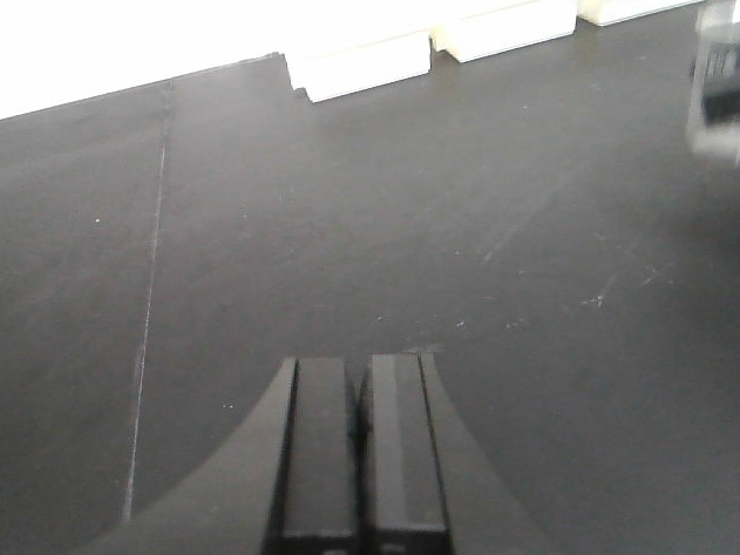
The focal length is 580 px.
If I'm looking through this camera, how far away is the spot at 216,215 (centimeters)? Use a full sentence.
The depth of the spot at 216,215 is 44.5cm.

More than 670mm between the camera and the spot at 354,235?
no

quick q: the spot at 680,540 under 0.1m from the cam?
no

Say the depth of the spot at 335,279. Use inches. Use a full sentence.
Relative to the camera, the spot at 335,279 sits at a depth of 14.2in.

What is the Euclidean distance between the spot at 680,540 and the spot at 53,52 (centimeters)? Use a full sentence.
The distance of the spot at 680,540 from the spot at 53,52 is about 77.4cm.

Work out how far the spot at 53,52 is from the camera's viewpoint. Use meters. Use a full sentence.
The spot at 53,52 has a depth from the camera of 0.685m.

